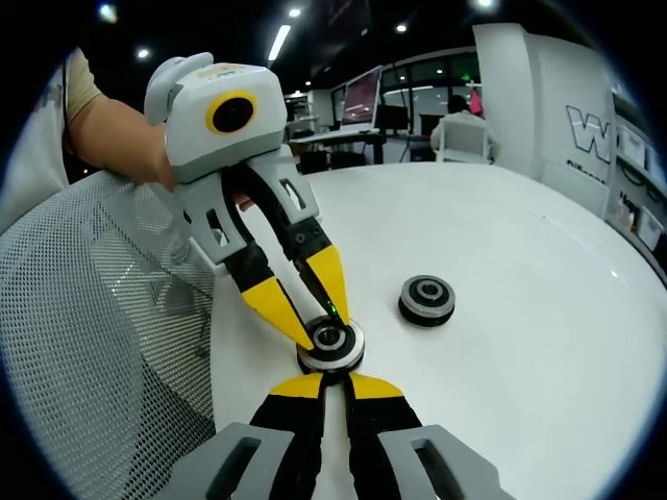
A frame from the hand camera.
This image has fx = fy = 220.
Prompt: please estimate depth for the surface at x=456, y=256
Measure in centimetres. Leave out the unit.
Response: 21.5

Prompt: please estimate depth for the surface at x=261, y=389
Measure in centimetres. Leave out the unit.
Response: 11.7

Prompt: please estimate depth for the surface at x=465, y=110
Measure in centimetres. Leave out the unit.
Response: 132.1

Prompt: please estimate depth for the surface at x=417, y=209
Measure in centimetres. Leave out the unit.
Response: 32.2

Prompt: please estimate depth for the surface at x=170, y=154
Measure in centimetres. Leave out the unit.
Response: 8.3

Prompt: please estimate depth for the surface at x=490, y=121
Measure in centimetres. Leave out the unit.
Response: 148.5

